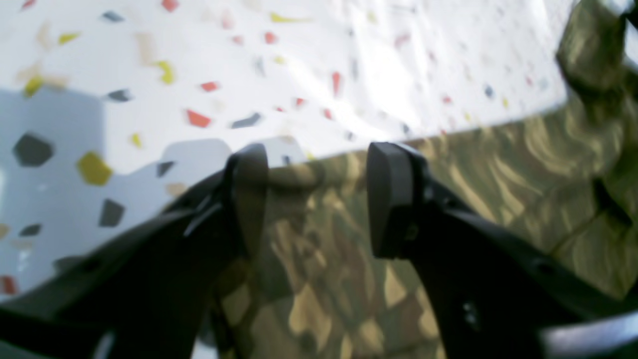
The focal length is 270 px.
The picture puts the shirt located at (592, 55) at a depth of 31.3 cm.
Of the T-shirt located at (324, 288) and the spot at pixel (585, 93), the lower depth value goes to the T-shirt located at (324, 288).
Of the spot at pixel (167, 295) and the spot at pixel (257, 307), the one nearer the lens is the spot at pixel (167, 295).
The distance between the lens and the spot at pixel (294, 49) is 16.5 cm.
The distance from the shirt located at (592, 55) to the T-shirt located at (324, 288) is 41.3 cm.
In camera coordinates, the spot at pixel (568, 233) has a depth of 25.6 cm.
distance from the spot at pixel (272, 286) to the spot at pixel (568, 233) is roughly 28.5 cm
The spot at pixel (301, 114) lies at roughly 16.2 cm from the camera.
